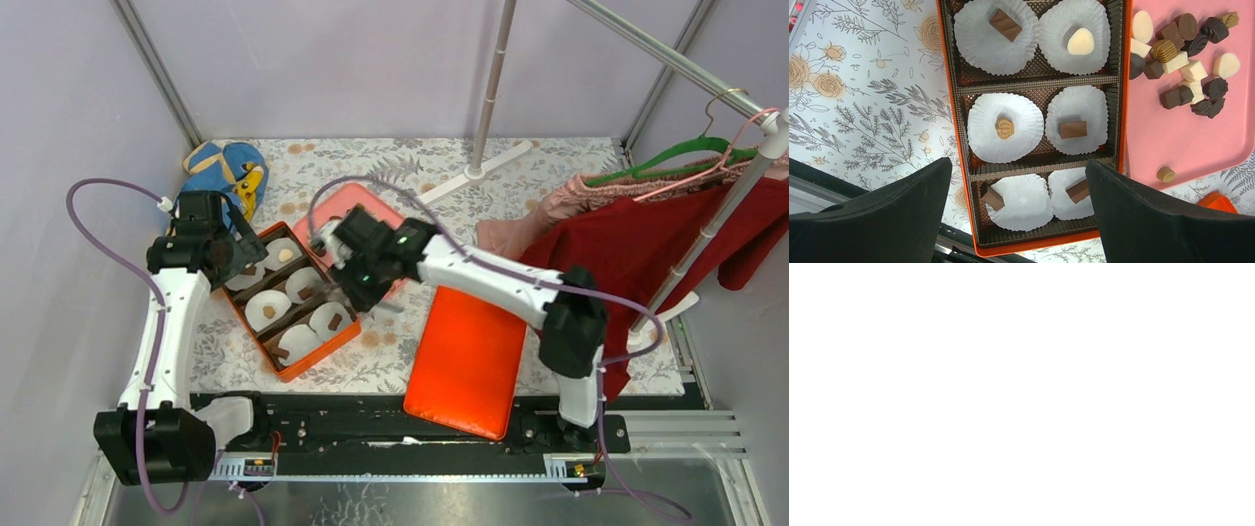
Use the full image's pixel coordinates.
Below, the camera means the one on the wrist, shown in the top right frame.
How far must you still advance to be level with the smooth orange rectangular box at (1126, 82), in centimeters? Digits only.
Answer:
13.9
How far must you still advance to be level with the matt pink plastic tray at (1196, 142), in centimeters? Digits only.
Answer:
14.9
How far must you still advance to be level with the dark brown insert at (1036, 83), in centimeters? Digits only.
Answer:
13.4
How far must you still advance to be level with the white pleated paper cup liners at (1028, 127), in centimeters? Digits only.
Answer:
12.5
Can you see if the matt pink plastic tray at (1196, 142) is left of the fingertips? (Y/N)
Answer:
N
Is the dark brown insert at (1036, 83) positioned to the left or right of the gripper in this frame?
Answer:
right
